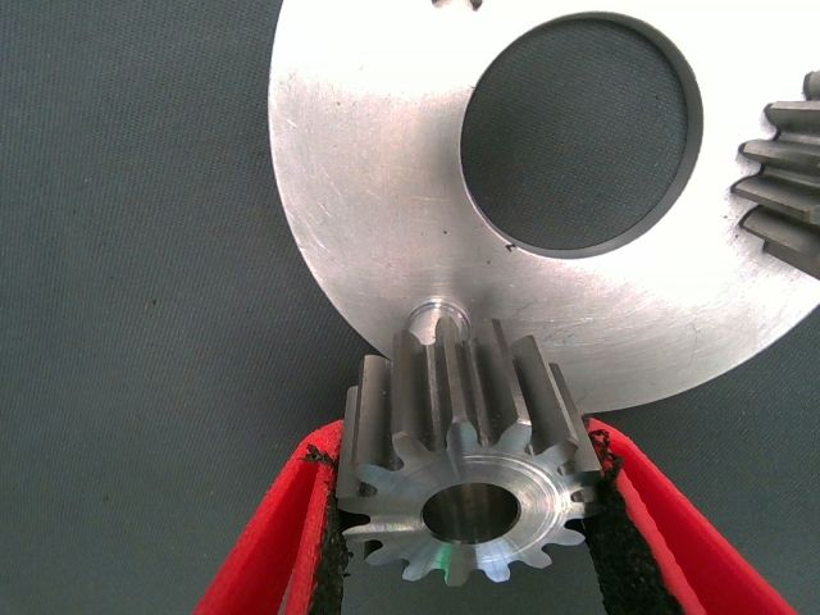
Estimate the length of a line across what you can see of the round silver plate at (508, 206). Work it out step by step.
Real size ≈ 10.5 cm
Opposite edges: (285, 206), (751, 206)
Size in pixels = 751 - 285 = 466 px
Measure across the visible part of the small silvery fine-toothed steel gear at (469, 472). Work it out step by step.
Real size ≈ 4.6 cm
Opposite edges: (457, 584), (486, 325)
Size in pixels = √((486 - 457)² + (584 - 325)²) = 261 px
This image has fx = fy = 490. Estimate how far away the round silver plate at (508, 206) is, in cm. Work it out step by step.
Distance = focal length · real size / size in pixels = 490 · 10.5 / 466 = 11.0 cm
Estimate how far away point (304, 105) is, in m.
0.106
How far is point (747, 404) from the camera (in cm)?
13.4
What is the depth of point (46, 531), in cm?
17.3
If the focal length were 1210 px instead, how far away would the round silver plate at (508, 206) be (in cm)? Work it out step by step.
Distance = focal length · real size / size in pixels = 1210 · 10.5 / 466 = 27.3 cm
